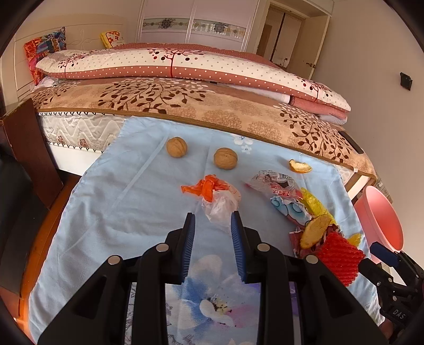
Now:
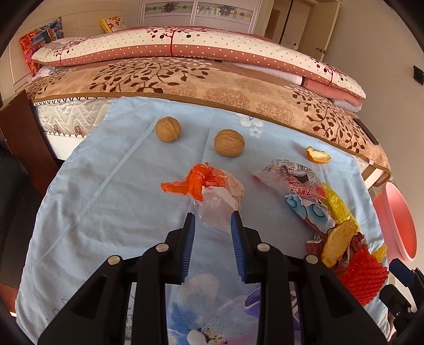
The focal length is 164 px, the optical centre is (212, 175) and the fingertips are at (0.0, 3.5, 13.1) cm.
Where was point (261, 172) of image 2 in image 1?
[251, 180]
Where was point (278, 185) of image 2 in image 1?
[264, 189]
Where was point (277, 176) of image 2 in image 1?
[262, 183]
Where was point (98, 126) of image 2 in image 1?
[115, 142]
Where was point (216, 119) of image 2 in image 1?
[214, 139]
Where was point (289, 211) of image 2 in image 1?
[274, 210]
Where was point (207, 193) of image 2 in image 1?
[217, 193]
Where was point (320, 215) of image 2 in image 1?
[298, 211]
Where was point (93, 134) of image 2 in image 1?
[111, 148]
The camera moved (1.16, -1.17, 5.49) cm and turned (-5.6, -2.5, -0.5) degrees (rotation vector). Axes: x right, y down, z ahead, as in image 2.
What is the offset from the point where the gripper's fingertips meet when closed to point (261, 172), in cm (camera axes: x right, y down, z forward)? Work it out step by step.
Match in image 1: (251, 180)
Lens distortion: small
Without the rotation = (251, 180) rotated by (5.6, 2.5, 0.5) degrees = (259, 164)
Shift in y = 164 − 172 = -8 px, too small to triangulate
Depth ≈ 18.0 cm
Right of the camera = (x − centre x) × depth ÷ focal length = (261 − 212) × 18.0 ÷ 164 = 5.4 cm
Down from the camera = (y − centre y) × depth ÷ focal length = (172 − 175) × 18.0 ÷ 164 = -0.3 cm
Offset = (right, down, depth) − fingertips = (5.4, -0.3, 18.0) − (0.0, 3.5, 13.1) = (5.4, -3.8, 4.9) cm
If I closed now, would that point be between the fingertips? no
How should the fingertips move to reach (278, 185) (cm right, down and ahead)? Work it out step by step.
Match in image 1: (264, 189)
Lens distortion: too large to triangulate
Depth ≈ 15.7 cm
Right of the camera ≈ 6.7 cm
Down from the camera ≈ 1.0 cm
Offset = (right, down, depth) − fingertips = (6.7, 1.0, 15.7) − (0.0, 3.5, 13.1) = (6.7, -2.5, 2.6) cm
If I closed now, would that point be between the fingertips? no
